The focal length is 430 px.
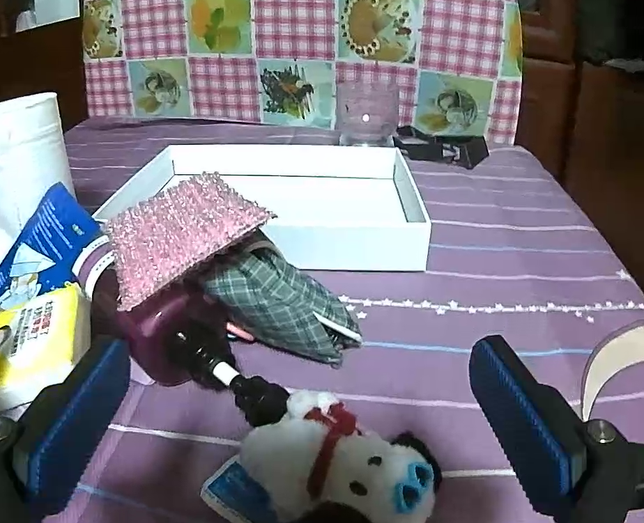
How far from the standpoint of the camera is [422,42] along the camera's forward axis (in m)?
0.545

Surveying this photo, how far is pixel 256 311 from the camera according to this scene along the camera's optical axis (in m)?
0.216

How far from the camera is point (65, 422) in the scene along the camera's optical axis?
0.070m

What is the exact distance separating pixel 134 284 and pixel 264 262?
0.233ft

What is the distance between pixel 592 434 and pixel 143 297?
17.5cm

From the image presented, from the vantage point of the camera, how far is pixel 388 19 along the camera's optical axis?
529 millimetres

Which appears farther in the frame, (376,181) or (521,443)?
(376,181)

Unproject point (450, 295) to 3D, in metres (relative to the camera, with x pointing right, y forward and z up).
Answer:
(0.092, 0.297, -0.025)

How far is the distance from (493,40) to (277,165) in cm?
36.8

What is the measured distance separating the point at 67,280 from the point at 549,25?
69.5cm

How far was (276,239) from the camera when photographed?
0.306m

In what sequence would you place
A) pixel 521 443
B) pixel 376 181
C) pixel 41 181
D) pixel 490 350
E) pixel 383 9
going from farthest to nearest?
pixel 383 9 → pixel 376 181 → pixel 41 181 → pixel 490 350 → pixel 521 443

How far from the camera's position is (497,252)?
1.132 ft

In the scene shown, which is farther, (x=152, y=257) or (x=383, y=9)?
(x=383, y=9)

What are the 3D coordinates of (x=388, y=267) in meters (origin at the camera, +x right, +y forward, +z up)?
(0.049, 0.315, -0.005)

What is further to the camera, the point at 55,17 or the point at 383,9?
the point at 55,17

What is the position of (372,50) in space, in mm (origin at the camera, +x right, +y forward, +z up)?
(77, 567, 304)

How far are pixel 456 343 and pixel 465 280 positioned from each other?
0.237 ft

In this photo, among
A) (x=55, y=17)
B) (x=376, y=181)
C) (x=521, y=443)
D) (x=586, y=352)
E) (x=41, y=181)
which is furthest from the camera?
(x=55, y=17)

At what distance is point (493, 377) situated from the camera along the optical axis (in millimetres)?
97

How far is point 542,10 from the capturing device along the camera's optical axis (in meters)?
0.511

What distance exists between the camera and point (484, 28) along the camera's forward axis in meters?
0.514

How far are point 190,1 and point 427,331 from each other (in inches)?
23.72
